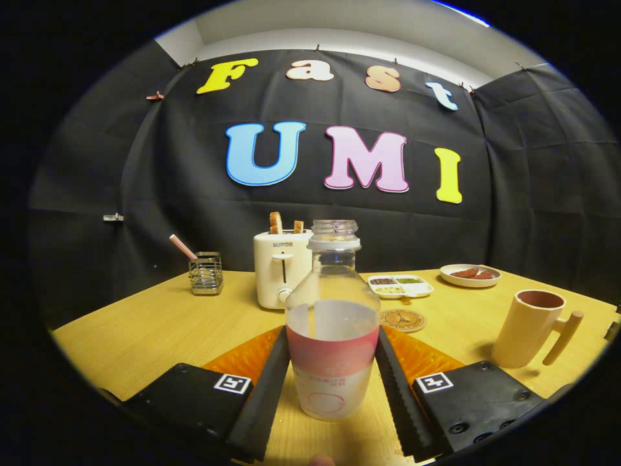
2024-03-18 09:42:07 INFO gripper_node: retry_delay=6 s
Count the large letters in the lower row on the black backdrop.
three
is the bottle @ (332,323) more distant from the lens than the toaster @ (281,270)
no
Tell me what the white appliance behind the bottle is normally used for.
It is used for toasting slices of bread.
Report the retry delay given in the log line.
6 s
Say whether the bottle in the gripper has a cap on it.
no, it's open
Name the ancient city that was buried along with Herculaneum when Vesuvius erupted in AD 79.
Pompeii
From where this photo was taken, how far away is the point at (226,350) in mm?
It's 237 millimetres away.
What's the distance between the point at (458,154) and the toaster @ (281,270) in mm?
I'd say 1074 millimetres.
